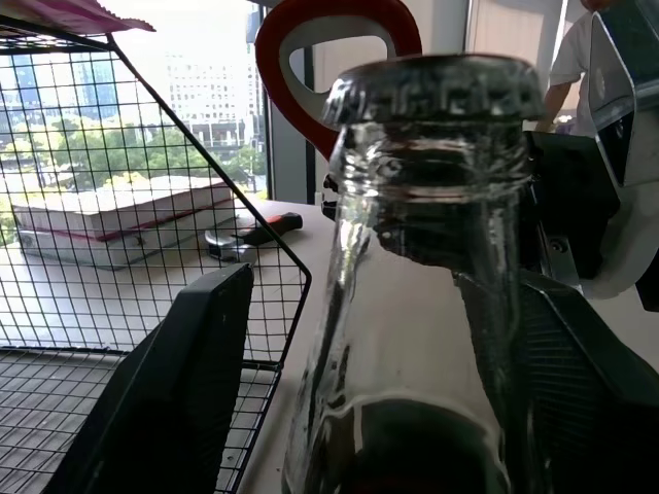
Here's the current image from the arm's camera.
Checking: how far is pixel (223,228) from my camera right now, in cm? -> ~55.4 centimetres
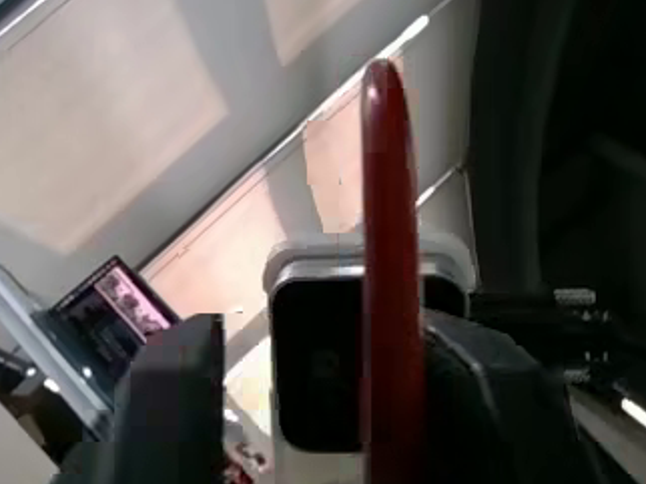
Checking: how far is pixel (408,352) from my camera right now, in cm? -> ~7.9 centimetres
